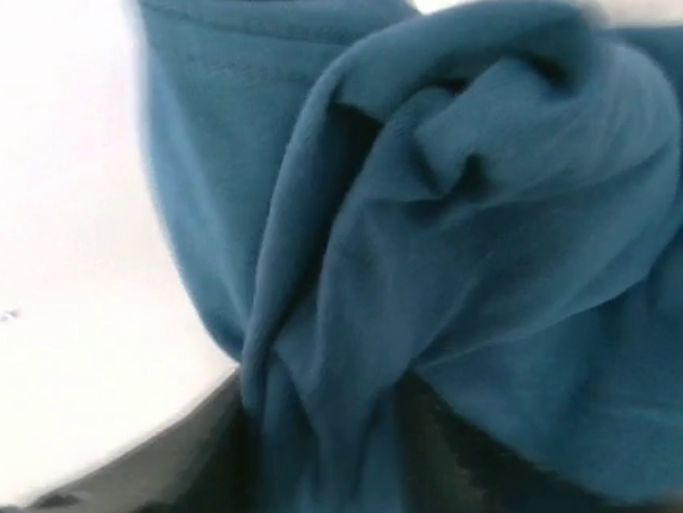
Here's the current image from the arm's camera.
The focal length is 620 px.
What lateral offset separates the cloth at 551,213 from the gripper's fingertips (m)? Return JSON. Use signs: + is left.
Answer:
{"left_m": -0.054}
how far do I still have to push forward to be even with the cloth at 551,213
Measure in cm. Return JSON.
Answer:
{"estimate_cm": 2.2}
